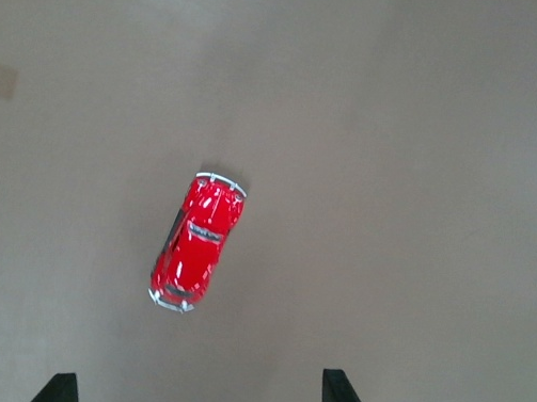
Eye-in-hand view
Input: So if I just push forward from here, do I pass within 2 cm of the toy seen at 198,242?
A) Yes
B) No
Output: B
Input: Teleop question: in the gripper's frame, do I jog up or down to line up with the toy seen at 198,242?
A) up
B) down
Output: A
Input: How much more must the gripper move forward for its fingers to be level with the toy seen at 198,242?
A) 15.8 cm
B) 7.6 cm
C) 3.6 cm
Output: A
